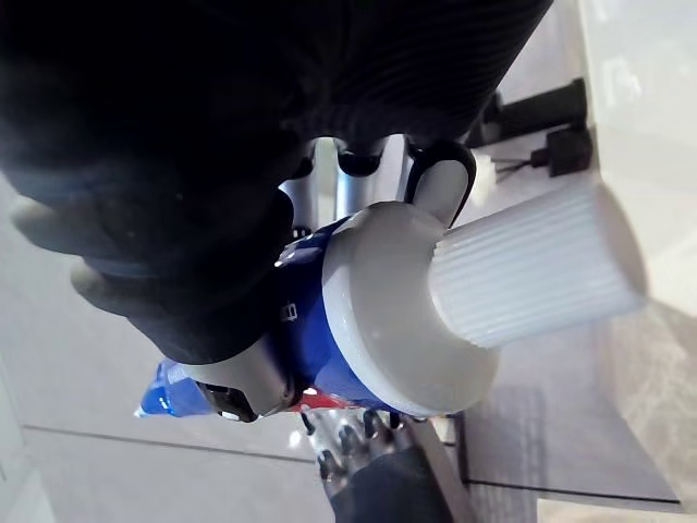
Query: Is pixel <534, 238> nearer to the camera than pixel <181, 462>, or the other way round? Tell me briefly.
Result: Should be pixel <534, 238>.
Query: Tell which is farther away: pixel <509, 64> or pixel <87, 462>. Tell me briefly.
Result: Pixel <87, 462>.
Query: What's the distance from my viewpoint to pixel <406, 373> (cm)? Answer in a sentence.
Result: Pixel <406, 373> sits about 7.3 cm away.
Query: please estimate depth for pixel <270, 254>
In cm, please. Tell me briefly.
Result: Looks like 6.6 cm.
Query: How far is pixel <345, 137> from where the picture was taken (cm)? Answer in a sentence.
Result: The depth is 7.4 cm.
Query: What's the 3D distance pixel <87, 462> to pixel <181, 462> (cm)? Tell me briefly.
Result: Looks like 41.0 cm.
